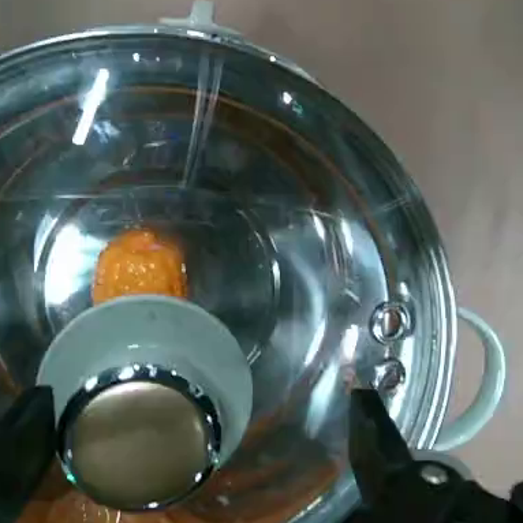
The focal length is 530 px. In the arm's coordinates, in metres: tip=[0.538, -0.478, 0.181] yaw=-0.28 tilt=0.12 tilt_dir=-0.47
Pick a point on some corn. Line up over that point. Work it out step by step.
Corn: at (138, 269)
Spot straight below the gripper: (205, 399)
Offset right in the picture ≈ -0.025 m
Offset up in the picture ≈ 0.022 m
Picture right, in the arm's axes = (cos(yaw), sin(yaw)) = (cos(-0.28), sin(-0.28)) = (0.961, -0.276)
Picture up, in the arm's axes = (-sin(yaw), cos(yaw)) = (0.276, 0.961)
Move = offset right × picture right + offset up × picture up = -0.025 × (0.961, -0.276) + 0.022 × (0.276, 0.961) = (-0.018, 0.028) m
Goal = tip + move = (0.538, -0.478) + (-0.018, 0.028) = (0.520, -0.450) m
Length of the move = √((-0.018)² + 0.028²) = 0.033 m
Lined up before moving (within 0.02 m)? 0.033 ≥ 0.02, so no
